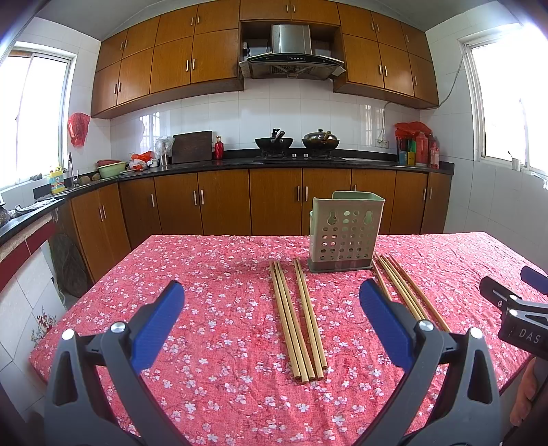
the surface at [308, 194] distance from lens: 1.5 m
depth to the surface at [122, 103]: 1.4 m
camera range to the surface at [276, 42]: 1.3 m
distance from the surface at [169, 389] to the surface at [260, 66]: 1.9 m
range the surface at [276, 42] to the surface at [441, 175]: 1.9 m
